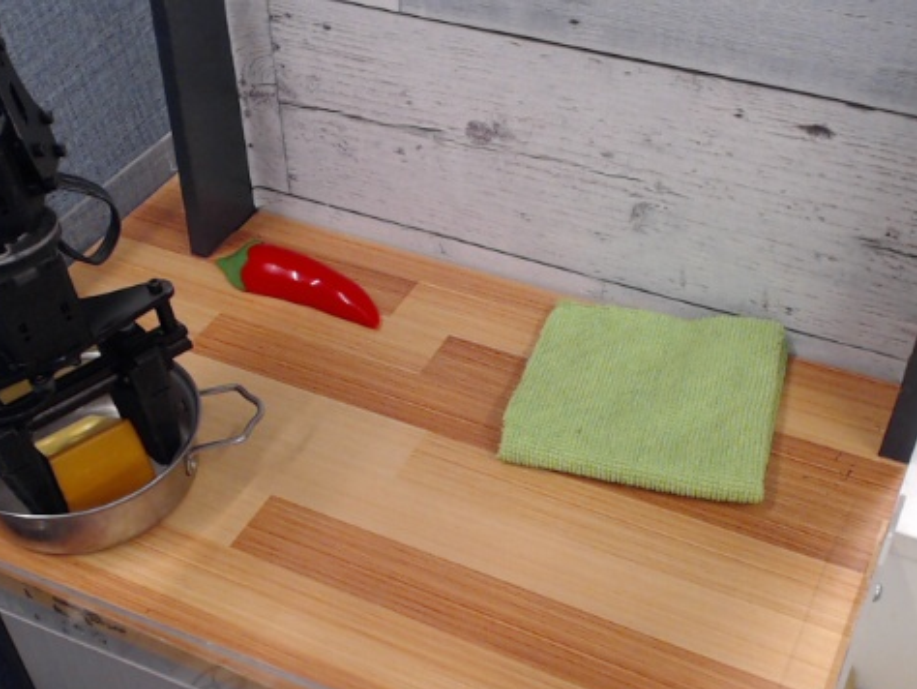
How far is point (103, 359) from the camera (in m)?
0.44
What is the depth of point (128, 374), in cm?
44.0
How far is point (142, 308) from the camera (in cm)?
43.5
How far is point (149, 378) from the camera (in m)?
0.44
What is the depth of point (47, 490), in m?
0.43
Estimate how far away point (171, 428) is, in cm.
46.0
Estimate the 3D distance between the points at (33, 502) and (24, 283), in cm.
8.4
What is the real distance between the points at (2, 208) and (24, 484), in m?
0.10
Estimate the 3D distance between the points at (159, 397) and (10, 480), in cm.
6.3
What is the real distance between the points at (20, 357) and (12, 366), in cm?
0.8
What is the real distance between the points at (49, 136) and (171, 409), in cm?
11.0
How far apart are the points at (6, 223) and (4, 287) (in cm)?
2.2
